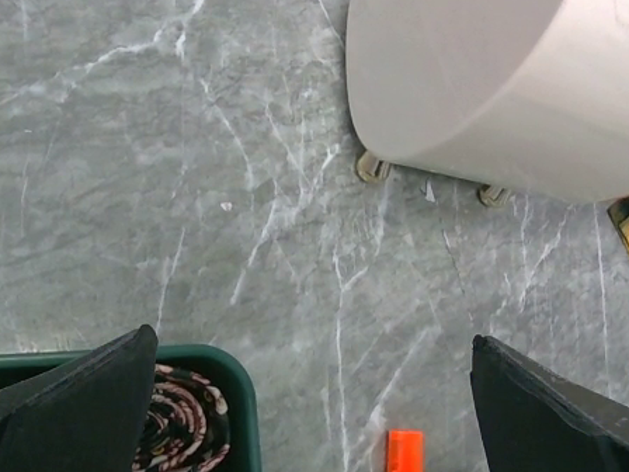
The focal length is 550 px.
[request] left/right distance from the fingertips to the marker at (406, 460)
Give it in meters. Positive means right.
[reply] +0.055
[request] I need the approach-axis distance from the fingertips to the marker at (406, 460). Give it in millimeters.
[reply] 63
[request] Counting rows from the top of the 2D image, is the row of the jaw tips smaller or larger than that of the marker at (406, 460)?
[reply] smaller
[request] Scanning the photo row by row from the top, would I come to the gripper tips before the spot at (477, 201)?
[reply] no
